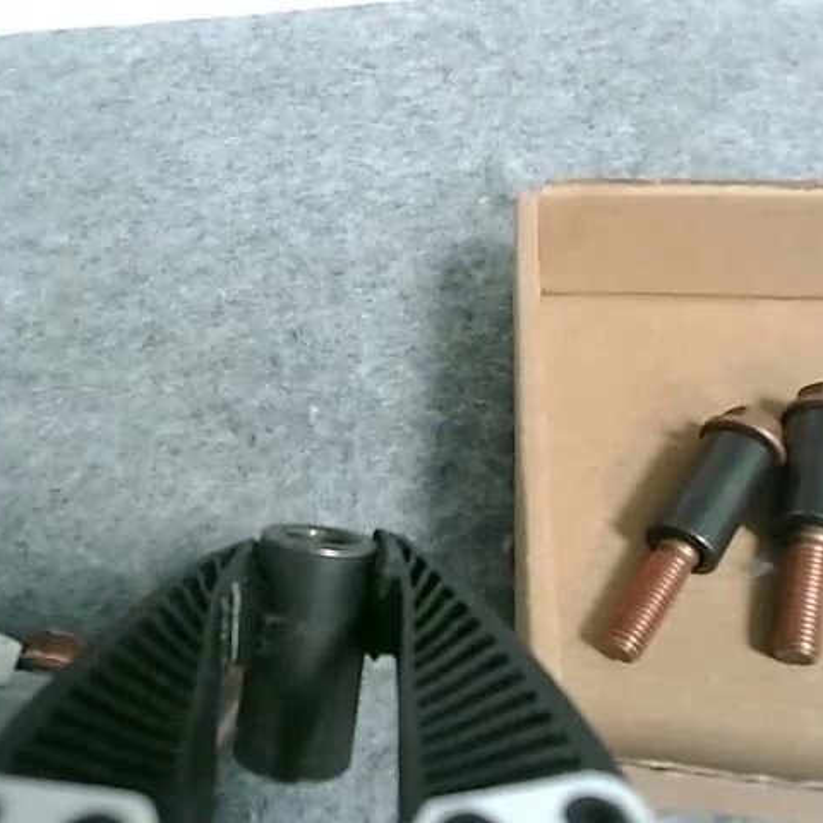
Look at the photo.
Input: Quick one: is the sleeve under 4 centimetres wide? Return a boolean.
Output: True
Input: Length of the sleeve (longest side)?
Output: 3.9 centimetres
